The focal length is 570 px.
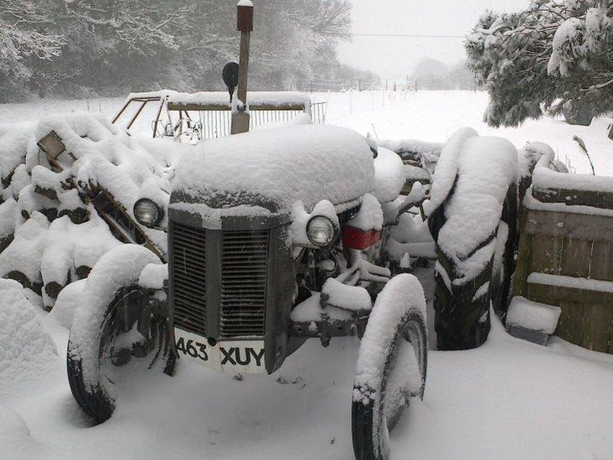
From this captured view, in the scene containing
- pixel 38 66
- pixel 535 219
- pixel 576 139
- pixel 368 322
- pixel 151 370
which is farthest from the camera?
pixel 38 66

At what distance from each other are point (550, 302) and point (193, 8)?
23.2 m

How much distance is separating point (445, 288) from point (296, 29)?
92.0 feet

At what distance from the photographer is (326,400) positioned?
3074mm

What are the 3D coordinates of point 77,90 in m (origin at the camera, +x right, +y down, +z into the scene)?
(-9.29, -5.67, 22.93)

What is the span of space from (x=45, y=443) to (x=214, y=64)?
1017 inches

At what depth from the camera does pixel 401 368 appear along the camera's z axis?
2.61 m

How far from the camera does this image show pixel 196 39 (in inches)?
1006

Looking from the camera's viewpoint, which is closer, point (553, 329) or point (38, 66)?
point (553, 329)

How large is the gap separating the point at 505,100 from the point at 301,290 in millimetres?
3795

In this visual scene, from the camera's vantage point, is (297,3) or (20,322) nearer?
(20,322)

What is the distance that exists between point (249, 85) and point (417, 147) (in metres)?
26.6

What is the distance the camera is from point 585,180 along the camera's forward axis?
3.66m

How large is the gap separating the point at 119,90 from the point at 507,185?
23.1 m

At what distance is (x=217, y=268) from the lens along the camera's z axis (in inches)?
94.3

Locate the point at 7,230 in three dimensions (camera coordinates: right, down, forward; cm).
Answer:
(-269, 0, 507)

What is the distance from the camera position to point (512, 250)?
4.10 meters

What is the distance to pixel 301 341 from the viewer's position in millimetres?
2770

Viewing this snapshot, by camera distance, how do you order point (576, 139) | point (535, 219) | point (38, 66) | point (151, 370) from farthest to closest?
point (38, 66), point (576, 139), point (535, 219), point (151, 370)

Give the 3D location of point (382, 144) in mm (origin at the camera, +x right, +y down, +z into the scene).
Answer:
(671, -758, 5086)

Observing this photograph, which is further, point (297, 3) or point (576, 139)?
point (297, 3)

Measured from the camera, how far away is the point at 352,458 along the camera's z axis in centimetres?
261

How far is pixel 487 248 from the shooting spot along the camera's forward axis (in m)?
3.51
